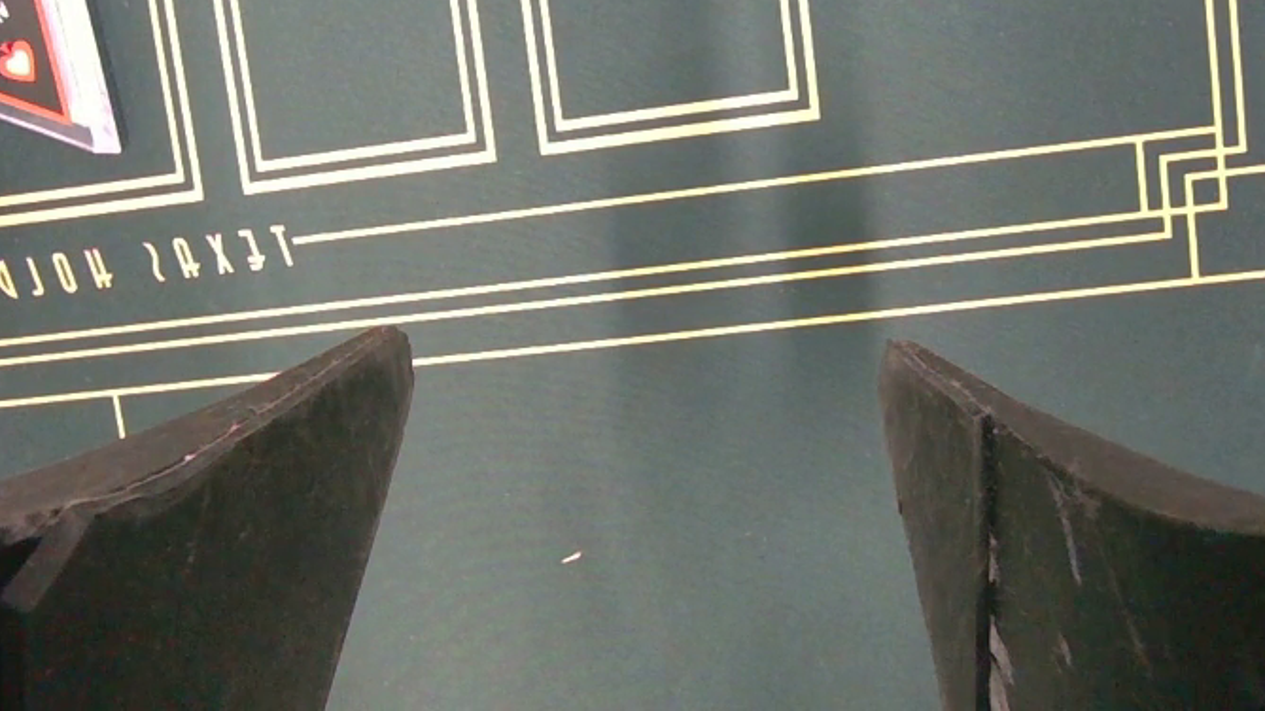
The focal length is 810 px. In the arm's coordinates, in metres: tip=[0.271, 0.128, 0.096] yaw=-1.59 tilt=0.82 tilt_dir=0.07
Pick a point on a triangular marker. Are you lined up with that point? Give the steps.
Triangular marker: at (4, 57)
Where the gripper would land if lowered vertically: (681, 298)
Offset right in the image ≈ -0.196 m
Offset up in the image ≈ 0.070 m
Image right, in the arm's axes = (cos(yaw), sin(yaw)) = (cos(-1.59), sin(-1.59)) = (-0.019, -1.000)
Image up, in the arm's axes = (-sin(yaw), cos(yaw)) = (1.000, -0.019)
Move = offset right × image right + offset up × image up = -0.196 × (-0.019, -1.000) + 0.070 × (1.000, -0.019) = (0.074, 0.195) m
Goal = tip + move = (0.271, 0.128) + (0.074, 0.195) = (0.345, 0.323) m
Distance to move = √(0.074² + 0.195²) = 0.209 m
Lined up (within 0.02 m)? 0.209 ≥ 0.02, so no
